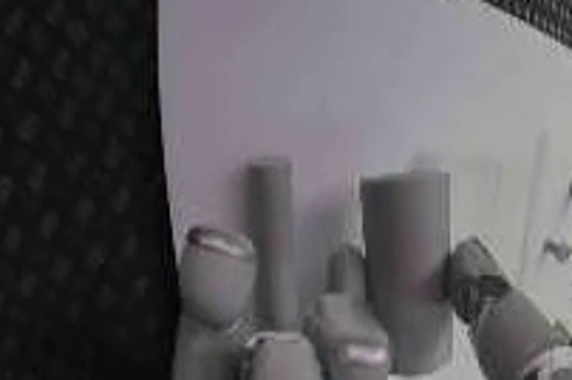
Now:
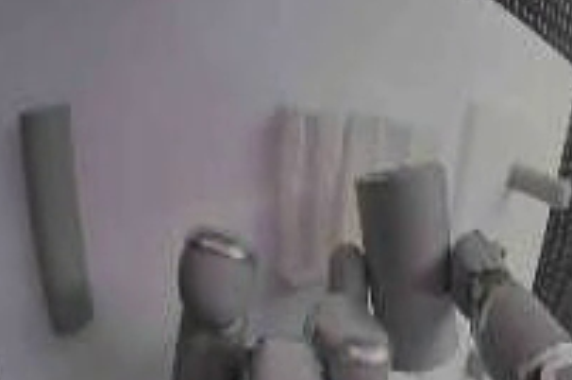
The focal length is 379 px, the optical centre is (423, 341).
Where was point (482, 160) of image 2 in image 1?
[547, 176]
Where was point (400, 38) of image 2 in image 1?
[491, 87]
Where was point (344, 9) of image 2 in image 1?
[454, 71]
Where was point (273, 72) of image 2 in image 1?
[409, 126]
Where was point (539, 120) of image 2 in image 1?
out of view
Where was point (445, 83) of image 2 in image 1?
[521, 118]
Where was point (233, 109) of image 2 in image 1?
[382, 157]
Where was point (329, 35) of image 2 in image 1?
[445, 93]
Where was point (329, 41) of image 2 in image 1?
[445, 97]
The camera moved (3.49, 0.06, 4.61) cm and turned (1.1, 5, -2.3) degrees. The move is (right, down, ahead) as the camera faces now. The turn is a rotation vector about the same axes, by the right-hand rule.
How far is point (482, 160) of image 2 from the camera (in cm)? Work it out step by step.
Match in image 1: (547, 176)
Lens distortion: too large to triangulate
Estimated depth ≈ 21.9 cm
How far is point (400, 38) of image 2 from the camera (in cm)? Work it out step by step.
Match in image 1: (491, 87)
Lens distortion: too large to triangulate
Estimated depth ≈ 14.7 cm
